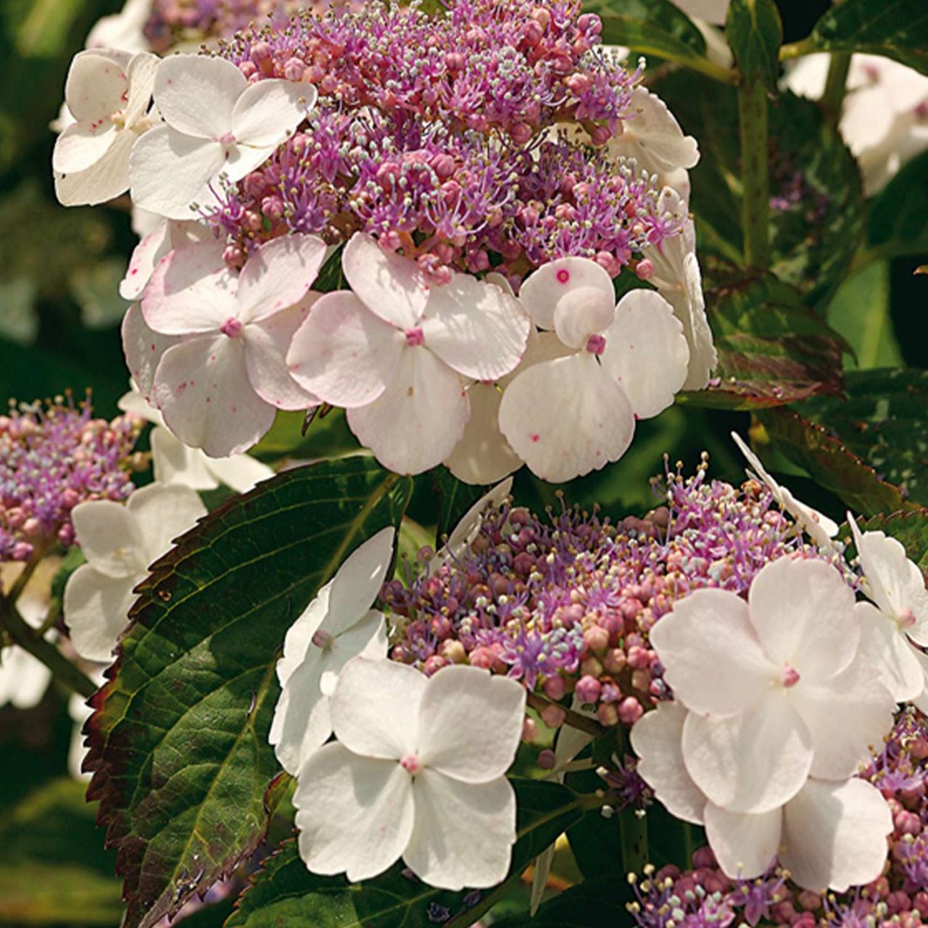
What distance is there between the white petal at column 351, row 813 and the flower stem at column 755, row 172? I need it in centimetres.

~20.2 centimetres

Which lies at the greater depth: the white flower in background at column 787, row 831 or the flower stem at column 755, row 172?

The flower stem

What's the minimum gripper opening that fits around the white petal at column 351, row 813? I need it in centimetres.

~2.1 centimetres

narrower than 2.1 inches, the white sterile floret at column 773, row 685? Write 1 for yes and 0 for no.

1

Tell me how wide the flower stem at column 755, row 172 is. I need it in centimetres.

~0.6 centimetres

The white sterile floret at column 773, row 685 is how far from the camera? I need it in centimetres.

~36.3 centimetres

